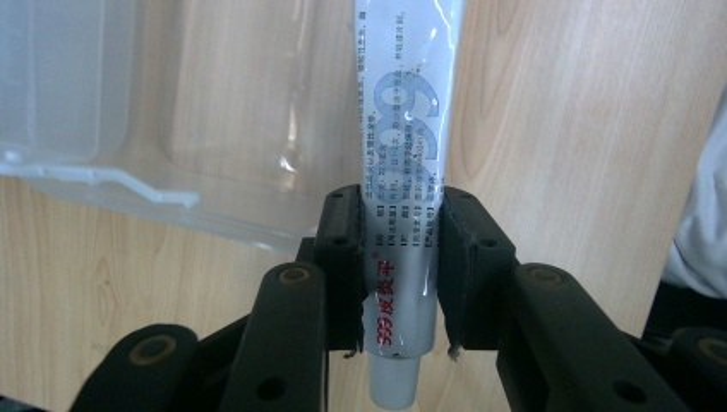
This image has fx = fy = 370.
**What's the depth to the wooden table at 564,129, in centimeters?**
22.7

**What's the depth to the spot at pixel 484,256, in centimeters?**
7.4

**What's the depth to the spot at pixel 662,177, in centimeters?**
22.2

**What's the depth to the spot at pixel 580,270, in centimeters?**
23.9

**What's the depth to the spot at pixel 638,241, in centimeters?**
23.0

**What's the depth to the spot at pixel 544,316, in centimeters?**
6.1

